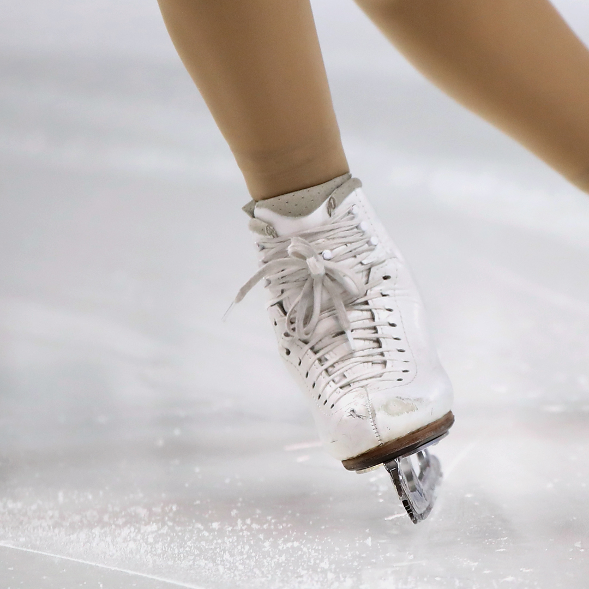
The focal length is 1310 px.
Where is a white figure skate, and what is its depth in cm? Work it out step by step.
Pixel: (354, 334)
Edges: (295, 192), (425, 515)
Size in pixels = √((425 − 295)² + (515 − 192)²) = 348 px
Actual size ≈ 25.7 cm
Distance from the camera = focal length × actual size ÷ size in pixels = 1310 × 25.7 ÷ 348 = 96.7 cm
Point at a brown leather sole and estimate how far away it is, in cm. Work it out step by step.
Pixel: (401, 445)
Edges: (346, 468), (455, 420)
Size in pixels = √((455 − 346)² + (468 − 420)²) = 119 px
Actual size ≈ 8.3 cm
Distance from the camera = focal length × actual size ÷ size in pixels = 1310 × 8.3 ÷ 119 = 91.4 cm
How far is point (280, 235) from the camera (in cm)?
98.5
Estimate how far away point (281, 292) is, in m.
0.988
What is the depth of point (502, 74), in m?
1.086
